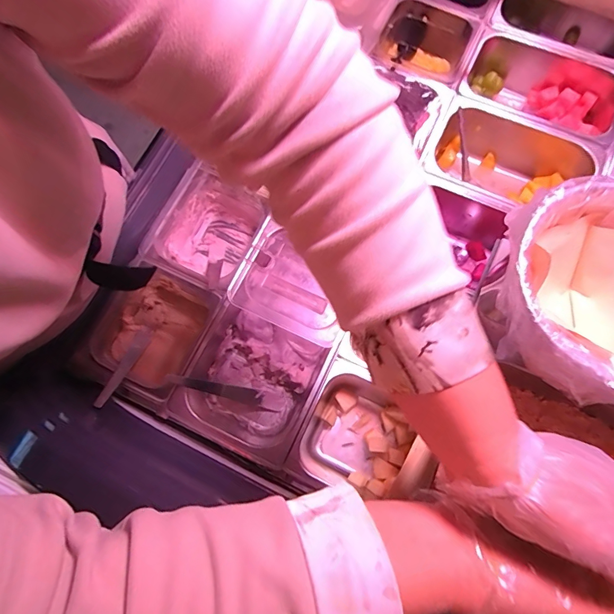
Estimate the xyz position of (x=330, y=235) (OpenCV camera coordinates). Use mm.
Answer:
(14, -42, 231)

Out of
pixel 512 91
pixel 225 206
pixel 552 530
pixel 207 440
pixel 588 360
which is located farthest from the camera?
pixel 512 91

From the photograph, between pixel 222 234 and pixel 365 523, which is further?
pixel 222 234

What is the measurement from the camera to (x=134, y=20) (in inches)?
6.44

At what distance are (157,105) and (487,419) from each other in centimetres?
24.9

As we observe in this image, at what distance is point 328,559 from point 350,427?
40.2 centimetres

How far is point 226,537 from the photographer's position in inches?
9.06

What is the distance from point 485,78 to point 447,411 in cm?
76.2

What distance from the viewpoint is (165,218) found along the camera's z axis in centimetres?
61.1

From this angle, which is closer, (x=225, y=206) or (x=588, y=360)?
(x=588, y=360)

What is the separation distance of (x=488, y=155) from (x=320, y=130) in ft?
2.083

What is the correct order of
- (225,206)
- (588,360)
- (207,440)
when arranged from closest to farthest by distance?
(588,360) → (207,440) → (225,206)

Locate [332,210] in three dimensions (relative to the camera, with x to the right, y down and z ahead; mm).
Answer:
(14, -55, 224)

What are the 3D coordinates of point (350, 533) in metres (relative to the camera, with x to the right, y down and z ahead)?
(0.026, 0.135, 0.234)

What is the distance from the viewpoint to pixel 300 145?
0.217 m

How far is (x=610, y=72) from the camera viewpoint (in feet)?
2.257

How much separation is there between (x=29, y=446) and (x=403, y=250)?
0.400 metres

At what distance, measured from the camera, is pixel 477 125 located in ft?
2.220

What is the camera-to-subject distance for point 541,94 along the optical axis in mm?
736

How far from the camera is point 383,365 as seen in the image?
0.815 ft

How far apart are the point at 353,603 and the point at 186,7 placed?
0.982 ft

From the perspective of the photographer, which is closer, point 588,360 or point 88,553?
point 88,553

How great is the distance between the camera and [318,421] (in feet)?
2.054
